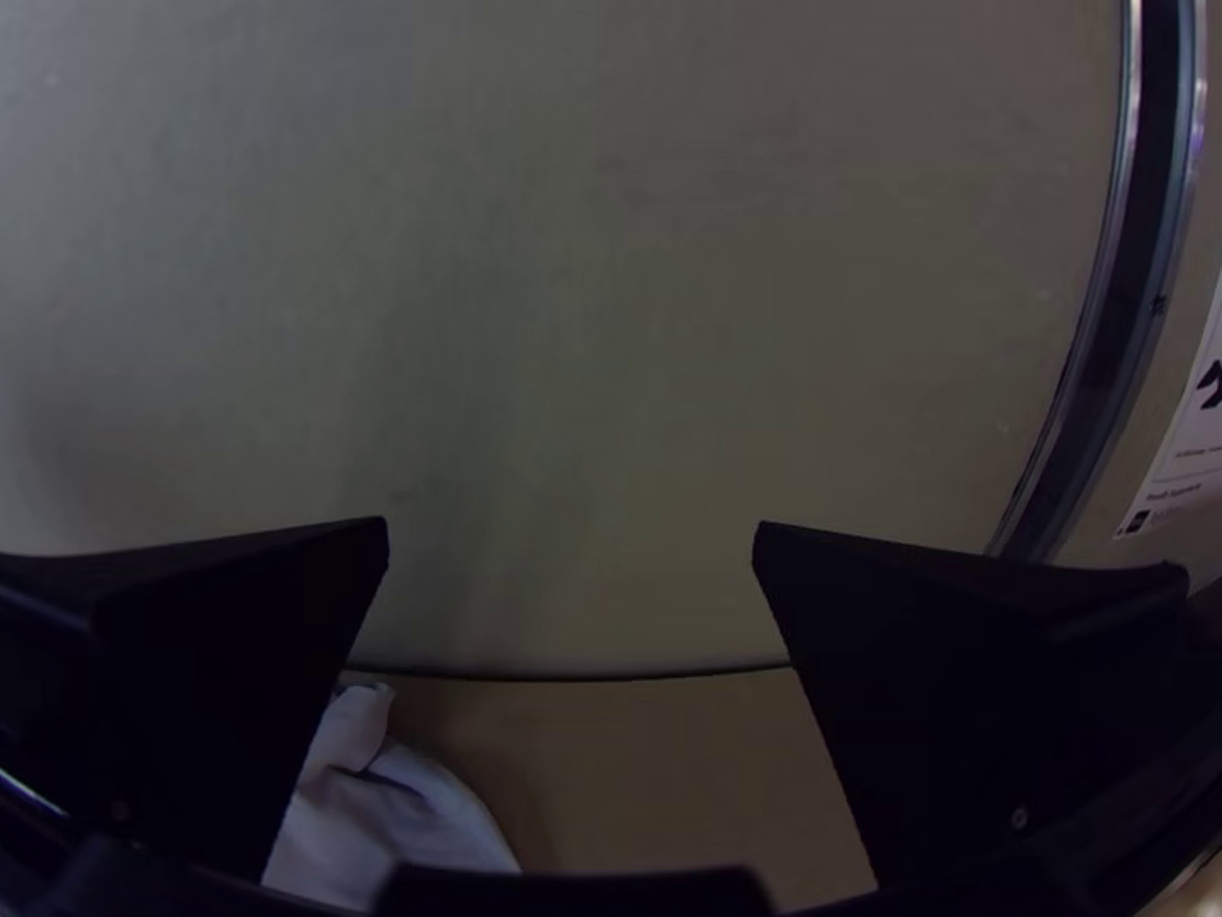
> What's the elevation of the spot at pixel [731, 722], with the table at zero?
0.0cm
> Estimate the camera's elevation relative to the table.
42.8cm
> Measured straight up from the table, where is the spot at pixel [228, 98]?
43.8cm
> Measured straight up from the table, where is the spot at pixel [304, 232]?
35.7cm
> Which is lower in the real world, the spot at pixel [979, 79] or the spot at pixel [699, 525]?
the spot at pixel [699, 525]
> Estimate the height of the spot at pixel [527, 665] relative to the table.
0.0cm
